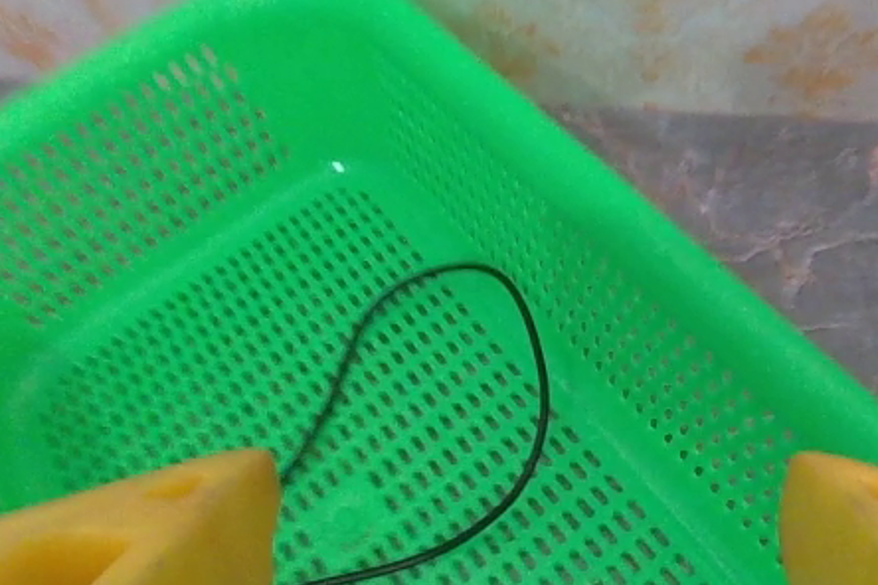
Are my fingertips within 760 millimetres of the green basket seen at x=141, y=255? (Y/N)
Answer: Y
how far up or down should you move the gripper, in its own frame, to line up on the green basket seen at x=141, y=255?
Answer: 103 millimetres down
